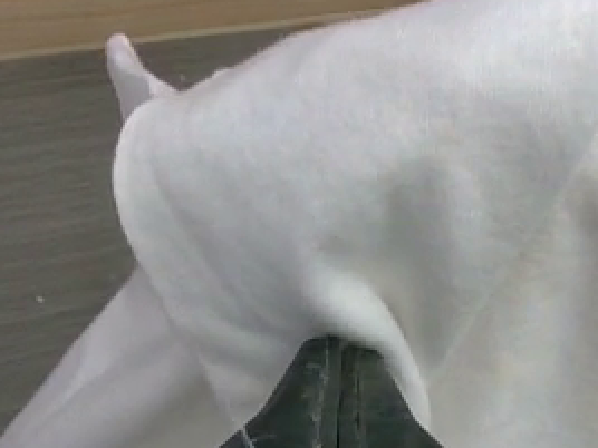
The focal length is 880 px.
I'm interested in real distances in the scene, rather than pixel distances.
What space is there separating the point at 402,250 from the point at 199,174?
0.03 metres

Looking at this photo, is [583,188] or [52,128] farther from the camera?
[52,128]

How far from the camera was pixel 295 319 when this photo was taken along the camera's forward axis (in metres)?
0.14

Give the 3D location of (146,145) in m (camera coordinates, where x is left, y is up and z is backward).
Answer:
(0.023, 0.012, -0.138)

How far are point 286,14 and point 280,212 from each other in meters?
0.43

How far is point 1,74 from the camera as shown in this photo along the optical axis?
1.669 feet

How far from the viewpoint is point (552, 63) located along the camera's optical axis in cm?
11.2

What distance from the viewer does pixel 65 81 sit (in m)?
0.51

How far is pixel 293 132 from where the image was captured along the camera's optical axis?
125 mm

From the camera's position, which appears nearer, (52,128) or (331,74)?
(331,74)

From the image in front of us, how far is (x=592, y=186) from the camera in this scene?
132mm

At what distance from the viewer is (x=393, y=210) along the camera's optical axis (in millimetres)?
125

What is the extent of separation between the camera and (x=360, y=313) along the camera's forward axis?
13.4cm

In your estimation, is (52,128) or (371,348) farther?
(52,128)

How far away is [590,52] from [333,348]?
5.9 centimetres

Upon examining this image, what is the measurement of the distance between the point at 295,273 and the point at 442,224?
0.078 feet

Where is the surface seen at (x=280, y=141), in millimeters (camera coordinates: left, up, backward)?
(3, 12, -126)

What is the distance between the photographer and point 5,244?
1.510 feet

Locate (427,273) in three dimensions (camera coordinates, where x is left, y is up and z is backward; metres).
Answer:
(-0.019, -0.007, -0.131)

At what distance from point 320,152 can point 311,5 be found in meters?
0.43
